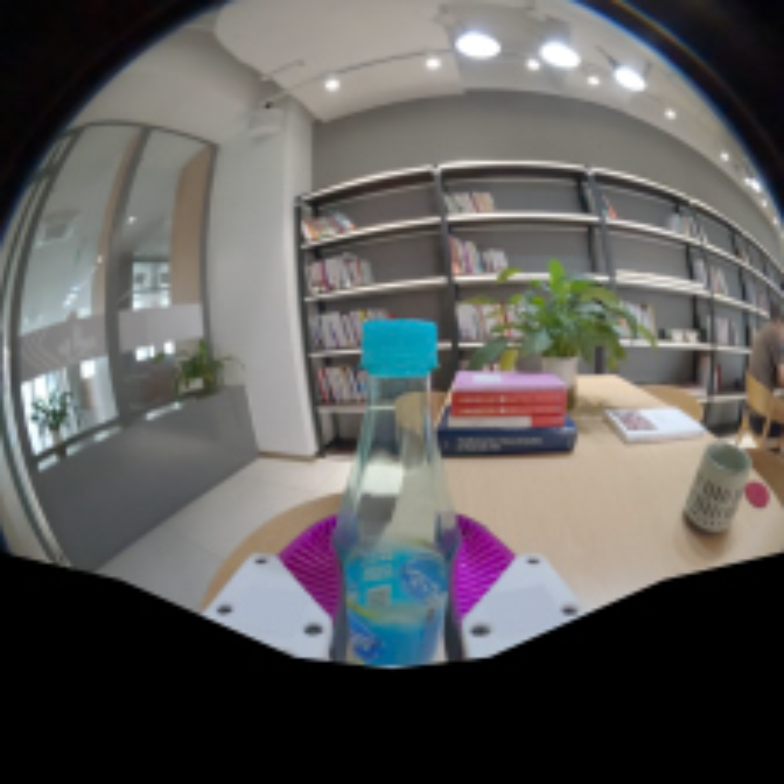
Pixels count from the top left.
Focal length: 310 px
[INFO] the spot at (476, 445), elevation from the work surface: 2.0 centimeters
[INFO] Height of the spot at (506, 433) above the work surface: 4.1 centimeters
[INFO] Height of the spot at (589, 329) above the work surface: 20.6 centimeters
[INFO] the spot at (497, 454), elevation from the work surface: 0.0 centimeters
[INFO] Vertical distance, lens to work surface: 23.5 centimeters
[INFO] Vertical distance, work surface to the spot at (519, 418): 6.4 centimeters
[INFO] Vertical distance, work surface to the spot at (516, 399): 9.5 centimeters
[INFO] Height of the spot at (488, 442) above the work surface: 2.6 centimeters
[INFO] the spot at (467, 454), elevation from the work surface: 0.0 centimeters
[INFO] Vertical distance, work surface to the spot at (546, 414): 6.8 centimeters
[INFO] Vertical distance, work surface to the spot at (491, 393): 10.7 centimeters
